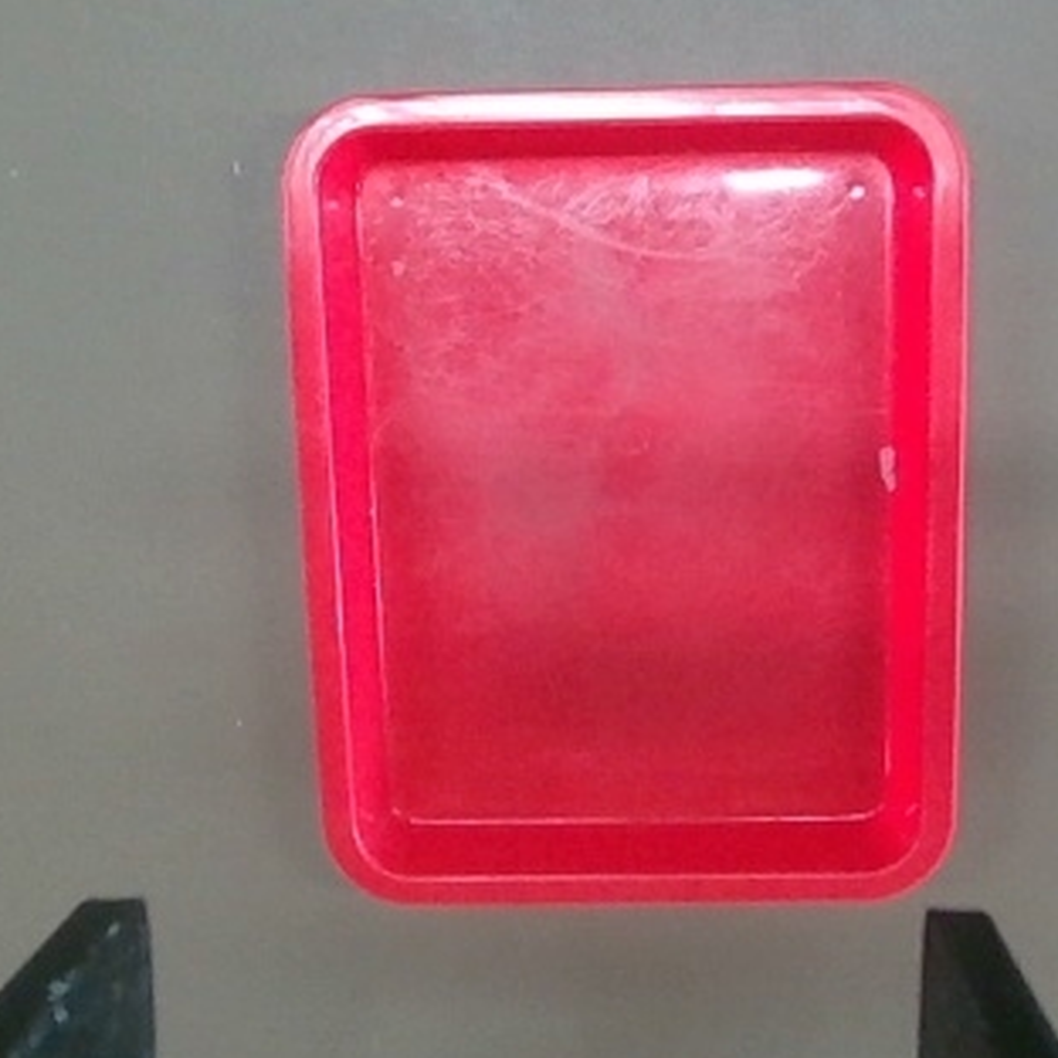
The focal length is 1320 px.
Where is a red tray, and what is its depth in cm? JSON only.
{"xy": [632, 344], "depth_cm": 54.4}
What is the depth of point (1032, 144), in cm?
52.7
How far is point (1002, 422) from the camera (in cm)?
54.5
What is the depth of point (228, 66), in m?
0.53
